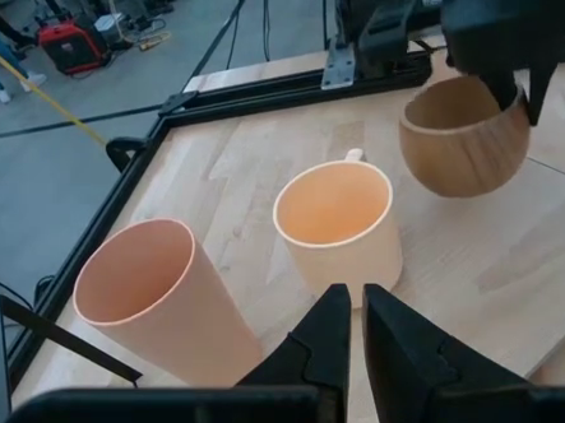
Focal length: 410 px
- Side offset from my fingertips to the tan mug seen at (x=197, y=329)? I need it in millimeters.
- 83 millimeters to the left.
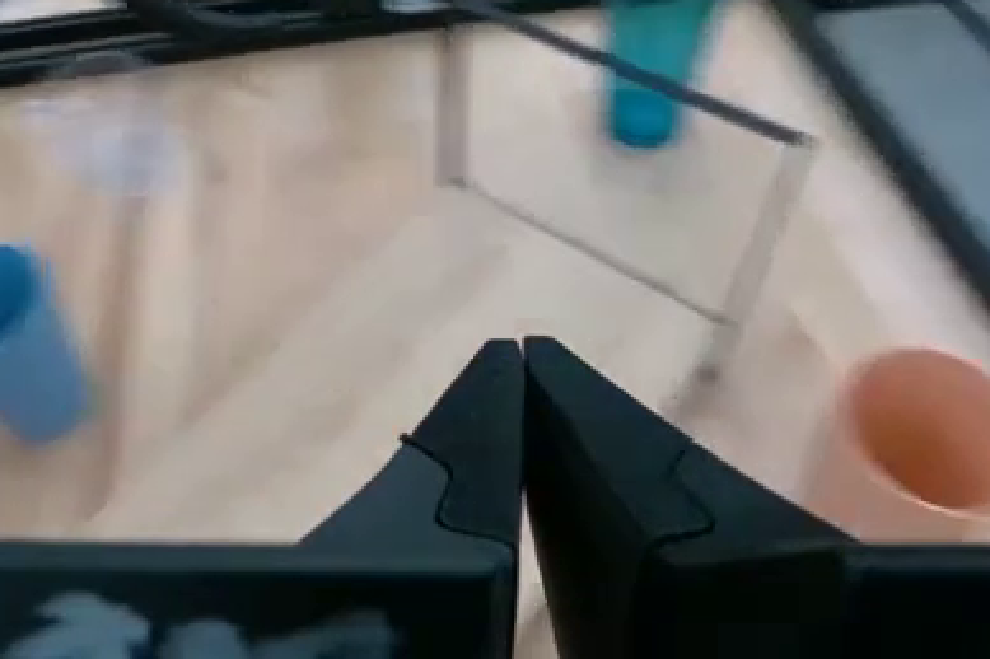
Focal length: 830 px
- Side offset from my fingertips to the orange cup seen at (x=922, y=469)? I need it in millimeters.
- 213 millimeters to the right.
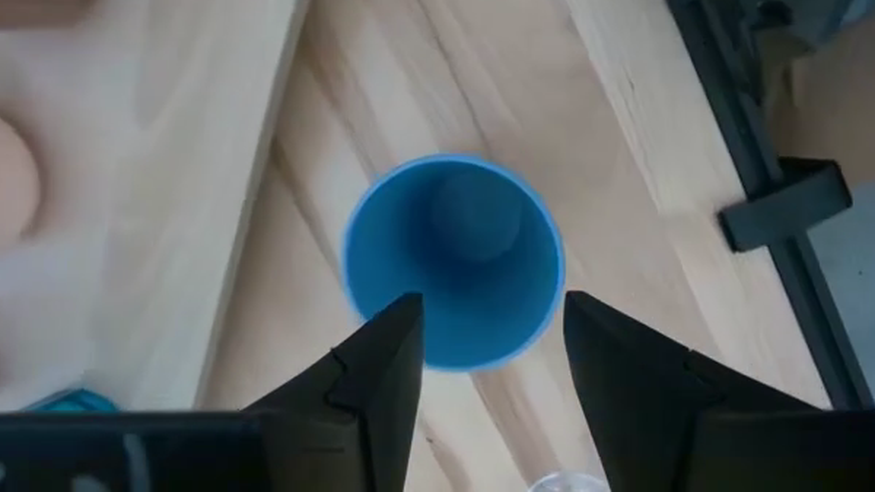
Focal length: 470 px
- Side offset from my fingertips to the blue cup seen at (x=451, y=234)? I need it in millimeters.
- 12 millimeters to the left.
